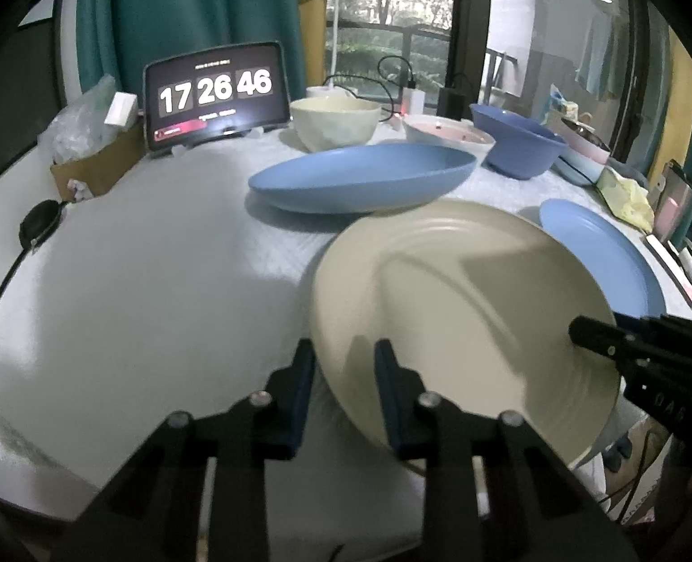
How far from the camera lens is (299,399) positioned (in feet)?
0.271

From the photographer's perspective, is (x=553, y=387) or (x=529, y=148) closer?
(x=553, y=387)

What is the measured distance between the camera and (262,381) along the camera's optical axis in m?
0.128

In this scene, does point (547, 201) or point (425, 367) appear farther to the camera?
point (547, 201)

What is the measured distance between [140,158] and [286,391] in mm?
482

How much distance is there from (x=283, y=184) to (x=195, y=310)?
5.61 inches

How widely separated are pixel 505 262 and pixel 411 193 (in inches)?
3.72

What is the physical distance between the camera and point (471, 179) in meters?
0.309

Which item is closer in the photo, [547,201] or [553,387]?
[553,387]

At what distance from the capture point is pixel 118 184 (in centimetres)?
28.3

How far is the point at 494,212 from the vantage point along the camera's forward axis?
0.629 ft

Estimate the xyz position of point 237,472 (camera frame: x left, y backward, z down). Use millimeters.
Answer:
(25, -49, 44)

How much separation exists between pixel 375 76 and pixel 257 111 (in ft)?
5.919

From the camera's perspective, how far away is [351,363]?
0.125m

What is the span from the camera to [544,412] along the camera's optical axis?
105 mm

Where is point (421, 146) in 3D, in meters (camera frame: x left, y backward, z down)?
(-0.082, -0.268, -0.147)

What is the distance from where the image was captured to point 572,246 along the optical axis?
0.705 ft

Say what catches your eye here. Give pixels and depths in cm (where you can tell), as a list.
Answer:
- white tablecloth [155, 281]: 16.8 cm
- tablet clock [216, 94]: 33.3 cm
- cardboard box [97, 164]
- large beige plate [471, 313]: 15.7 cm
